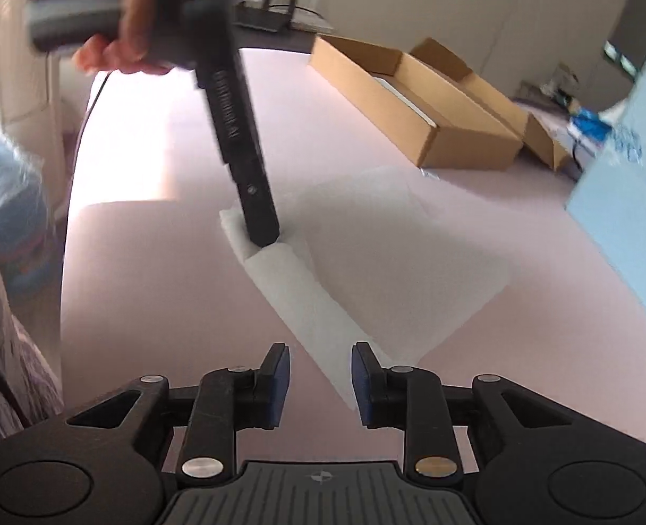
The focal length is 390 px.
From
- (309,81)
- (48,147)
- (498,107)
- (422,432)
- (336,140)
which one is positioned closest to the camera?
(422,432)

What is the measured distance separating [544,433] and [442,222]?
0.289 m

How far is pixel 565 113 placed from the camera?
184.5 centimetres

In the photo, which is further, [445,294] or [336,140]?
[336,140]

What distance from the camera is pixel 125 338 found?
0.179 metres

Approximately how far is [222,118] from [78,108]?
1.574m

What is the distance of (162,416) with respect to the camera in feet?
0.273

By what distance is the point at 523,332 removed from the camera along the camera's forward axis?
265 millimetres

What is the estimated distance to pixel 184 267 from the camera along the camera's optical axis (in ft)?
0.725

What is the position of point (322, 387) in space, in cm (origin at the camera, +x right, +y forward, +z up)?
(0.0, 19.3, -6.3)

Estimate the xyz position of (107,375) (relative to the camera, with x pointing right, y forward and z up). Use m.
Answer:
(-0.101, 0.162, -0.053)

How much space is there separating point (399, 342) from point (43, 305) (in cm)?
99.2

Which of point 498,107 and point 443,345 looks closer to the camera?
point 443,345

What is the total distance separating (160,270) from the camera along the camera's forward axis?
214 millimetres

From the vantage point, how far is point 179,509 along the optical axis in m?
0.043

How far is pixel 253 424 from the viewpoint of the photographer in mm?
97

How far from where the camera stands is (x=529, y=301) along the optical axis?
29.4 cm

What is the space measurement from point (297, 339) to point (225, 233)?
0.087 m

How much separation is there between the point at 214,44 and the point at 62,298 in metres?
0.151

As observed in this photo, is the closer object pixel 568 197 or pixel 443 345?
pixel 443 345

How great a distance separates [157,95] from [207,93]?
9.68 inches

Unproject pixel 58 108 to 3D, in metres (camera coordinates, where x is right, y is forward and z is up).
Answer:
(-0.772, 0.905, 0.447)

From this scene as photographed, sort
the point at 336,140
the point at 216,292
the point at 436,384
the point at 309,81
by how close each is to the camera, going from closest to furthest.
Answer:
the point at 436,384, the point at 216,292, the point at 336,140, the point at 309,81
